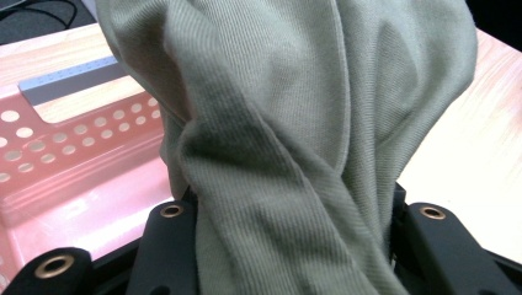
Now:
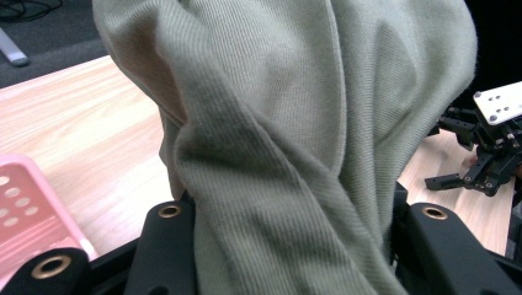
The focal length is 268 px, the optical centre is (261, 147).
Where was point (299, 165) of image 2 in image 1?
moved
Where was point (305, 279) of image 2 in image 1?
moved
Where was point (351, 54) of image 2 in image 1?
moved
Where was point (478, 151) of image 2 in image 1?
out of view
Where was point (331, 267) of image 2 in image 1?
moved
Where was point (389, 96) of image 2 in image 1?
moved
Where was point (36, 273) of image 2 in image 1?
on the gripper
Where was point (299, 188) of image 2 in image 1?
moved
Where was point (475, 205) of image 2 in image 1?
out of view
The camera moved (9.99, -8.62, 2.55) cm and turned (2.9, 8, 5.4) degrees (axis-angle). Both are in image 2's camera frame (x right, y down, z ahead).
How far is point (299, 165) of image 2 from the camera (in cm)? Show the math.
Match in image 1: it moved, so can't triangulate
Depth by eye ≈ 6.2 cm
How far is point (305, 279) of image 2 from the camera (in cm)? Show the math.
Match in image 1: it moved, so can't triangulate
Depth by eye ≈ 5.6 cm
